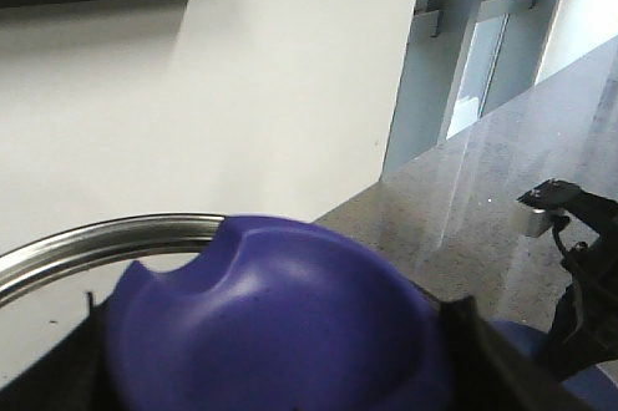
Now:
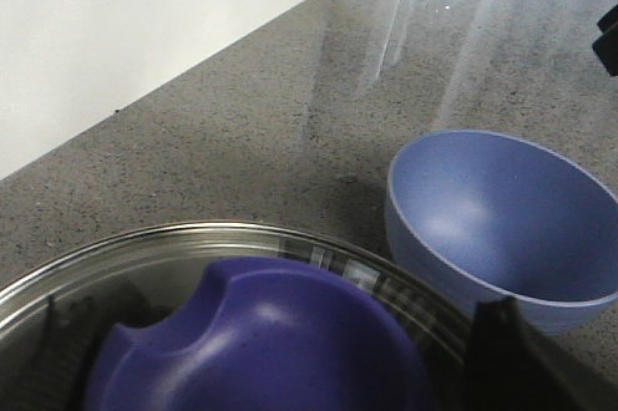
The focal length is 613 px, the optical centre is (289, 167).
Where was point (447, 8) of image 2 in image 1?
[490, 200]
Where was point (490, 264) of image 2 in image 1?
out of view
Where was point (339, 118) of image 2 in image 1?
hidden
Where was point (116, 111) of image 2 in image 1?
hidden
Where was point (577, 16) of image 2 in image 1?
hidden
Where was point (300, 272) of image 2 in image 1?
moved
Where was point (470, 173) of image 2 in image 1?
hidden
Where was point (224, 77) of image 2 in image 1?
hidden
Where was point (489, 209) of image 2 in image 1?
hidden
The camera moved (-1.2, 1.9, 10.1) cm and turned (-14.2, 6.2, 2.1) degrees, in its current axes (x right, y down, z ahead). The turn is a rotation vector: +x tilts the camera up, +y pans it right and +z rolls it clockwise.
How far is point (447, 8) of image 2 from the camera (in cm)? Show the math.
Match in image 1: (490, 200)
Lens distortion: small
Corrected for the turn = (490, 200) rotated by (14.2, -6.2, -2.1) degrees = (420, 41)
Shift in y = 41 - 8 = 33 px
Pixels from centre = 41 - 167 = -126 px
Depth = (focal length × move down - pixels from centre × move ahead) / shift = (613 × 1.9 - (-126) × 10.1) / 33 = (1164.7 - (-1272.6)) / 33 = 2437.3 / 33 = 73.9 cm
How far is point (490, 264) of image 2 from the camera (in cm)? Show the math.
Match in image 1: out of view, so can't triangulate
Estimated depth ≈ 40.2 cm
